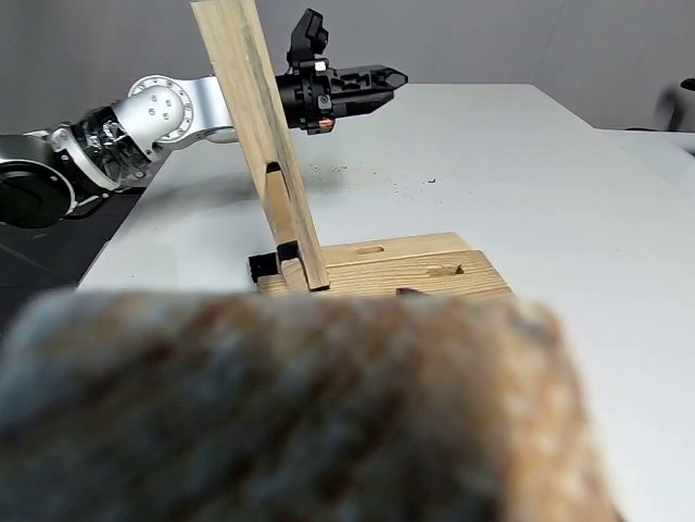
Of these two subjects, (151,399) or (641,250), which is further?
(641,250)

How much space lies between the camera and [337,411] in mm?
84

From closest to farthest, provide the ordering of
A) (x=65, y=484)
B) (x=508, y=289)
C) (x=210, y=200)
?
(x=65, y=484), (x=508, y=289), (x=210, y=200)

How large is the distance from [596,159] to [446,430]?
63.5 centimetres

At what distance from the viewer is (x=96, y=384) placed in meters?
0.08

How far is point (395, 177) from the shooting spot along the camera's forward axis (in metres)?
0.49

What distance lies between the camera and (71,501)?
0.224 feet

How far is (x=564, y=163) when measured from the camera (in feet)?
1.72

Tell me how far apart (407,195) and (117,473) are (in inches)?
17.30

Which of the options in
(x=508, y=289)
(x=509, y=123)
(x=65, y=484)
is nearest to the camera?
(x=65, y=484)

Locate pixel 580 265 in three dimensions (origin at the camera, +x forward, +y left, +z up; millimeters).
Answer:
(359, -261, 15)

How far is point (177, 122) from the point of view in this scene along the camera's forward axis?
31.7 cm

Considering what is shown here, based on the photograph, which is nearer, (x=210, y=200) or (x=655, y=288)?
(x=655, y=288)

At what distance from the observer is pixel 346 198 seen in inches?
17.57

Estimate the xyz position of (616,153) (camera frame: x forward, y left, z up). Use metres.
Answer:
(0.555, -0.466, 0.212)

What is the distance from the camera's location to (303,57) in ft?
1.07

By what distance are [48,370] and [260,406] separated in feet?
0.19

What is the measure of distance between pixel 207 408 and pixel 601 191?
1.898 ft

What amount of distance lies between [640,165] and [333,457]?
0.69 metres

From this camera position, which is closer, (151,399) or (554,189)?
(151,399)

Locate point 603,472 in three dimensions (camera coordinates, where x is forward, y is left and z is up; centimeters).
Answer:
(21.7, -17.4, -12.7)

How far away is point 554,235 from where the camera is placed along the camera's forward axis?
0.40 meters

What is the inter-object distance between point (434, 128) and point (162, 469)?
66.6cm
